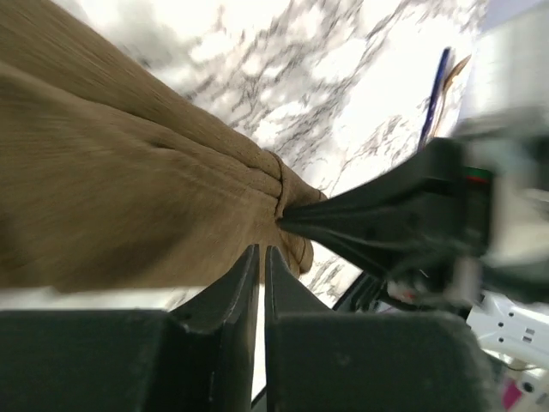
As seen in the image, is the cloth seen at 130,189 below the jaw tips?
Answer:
no
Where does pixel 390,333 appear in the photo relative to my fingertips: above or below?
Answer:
below
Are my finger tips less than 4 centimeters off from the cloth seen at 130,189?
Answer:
no
